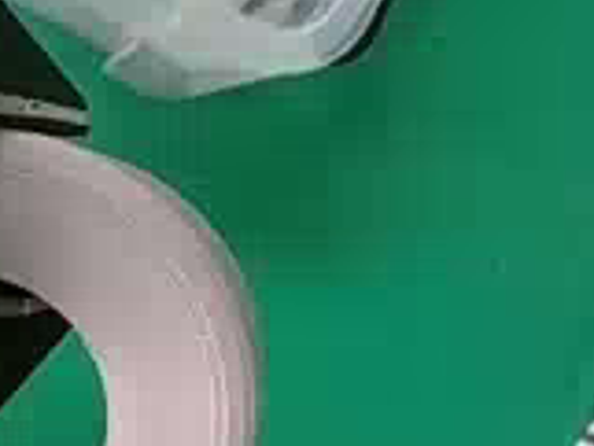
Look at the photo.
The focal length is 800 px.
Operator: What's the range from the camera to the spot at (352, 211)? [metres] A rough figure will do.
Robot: 0.42 meters
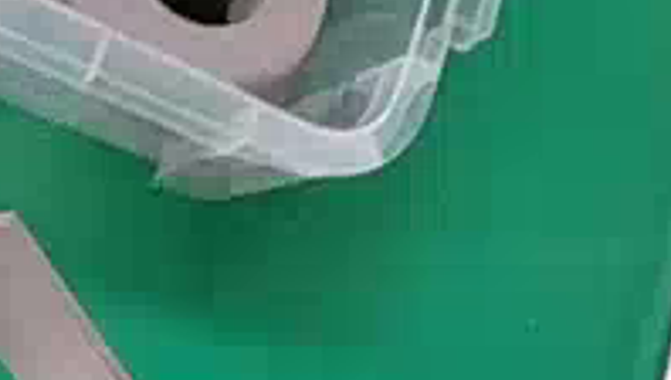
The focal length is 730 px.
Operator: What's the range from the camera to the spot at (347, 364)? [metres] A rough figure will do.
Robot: 0.38 meters
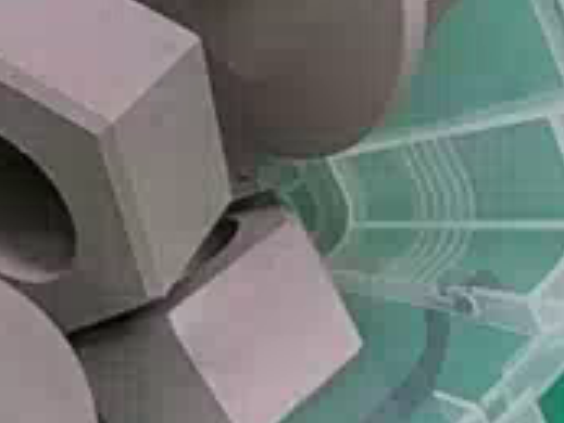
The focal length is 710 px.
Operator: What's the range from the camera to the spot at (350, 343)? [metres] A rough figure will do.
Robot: 0.22 meters
